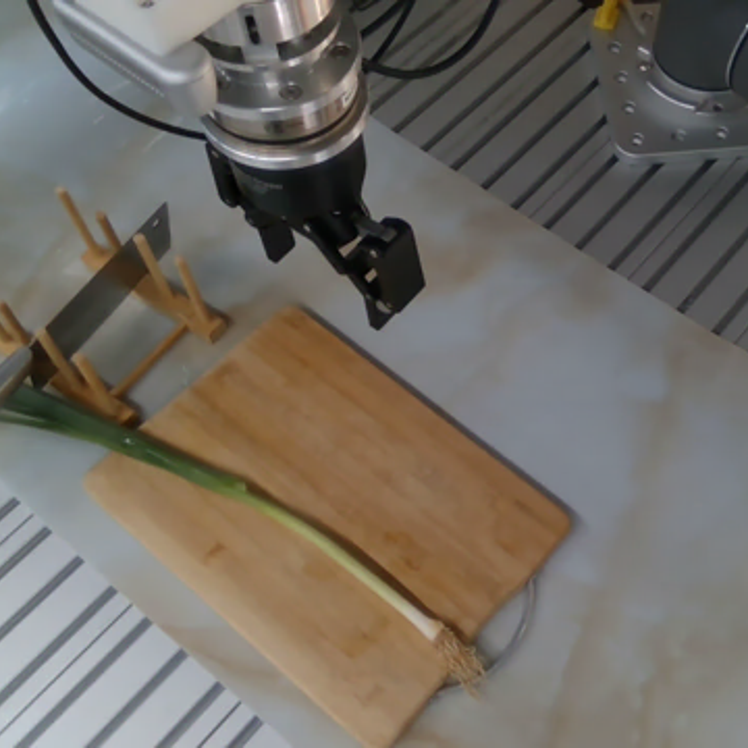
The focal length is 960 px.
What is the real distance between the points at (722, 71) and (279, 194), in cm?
57.1
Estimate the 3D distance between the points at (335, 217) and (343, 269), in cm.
3.9
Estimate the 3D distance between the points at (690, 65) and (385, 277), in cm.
55.0
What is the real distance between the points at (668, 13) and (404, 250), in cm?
53.4
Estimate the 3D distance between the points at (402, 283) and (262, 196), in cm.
10.0
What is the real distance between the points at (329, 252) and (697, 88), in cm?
56.4
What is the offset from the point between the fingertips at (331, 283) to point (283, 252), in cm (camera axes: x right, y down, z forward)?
-3.5, -2.2, 1.1
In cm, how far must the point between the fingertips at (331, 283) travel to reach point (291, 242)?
4.4
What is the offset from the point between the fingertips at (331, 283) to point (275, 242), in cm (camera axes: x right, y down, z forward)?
-3.7, -2.8, -0.3
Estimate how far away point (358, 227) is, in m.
0.551
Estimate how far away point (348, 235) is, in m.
0.555
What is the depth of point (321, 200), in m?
0.525
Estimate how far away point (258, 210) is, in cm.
59.1
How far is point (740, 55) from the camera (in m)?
0.906
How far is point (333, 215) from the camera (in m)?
0.544
